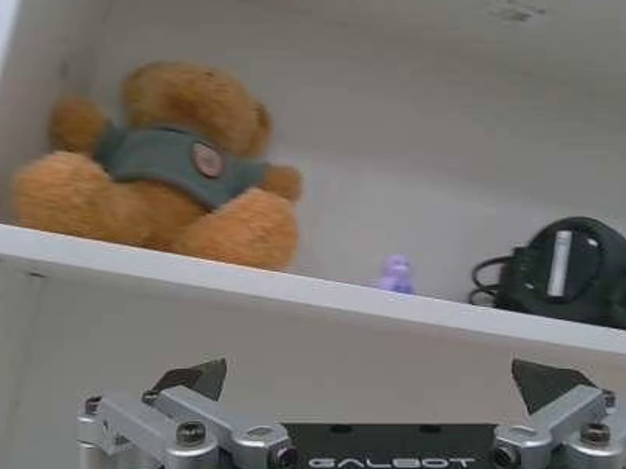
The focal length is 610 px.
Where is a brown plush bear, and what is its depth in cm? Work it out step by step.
Pixel: (179, 185)
Edges: (51, 135), (300, 178)
Span in the image = √((300 - 51)² + (178 - 135)²) = 253 px
Real span ≈ 22.0 cm
Distance = focal length · real span / span in the image = 610 · 22.0 / 253 = 53.0 cm
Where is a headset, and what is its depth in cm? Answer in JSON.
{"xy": [580, 273], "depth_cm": 50.3}
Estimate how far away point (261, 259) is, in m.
0.443
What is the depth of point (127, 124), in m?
0.596
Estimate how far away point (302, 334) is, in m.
0.641
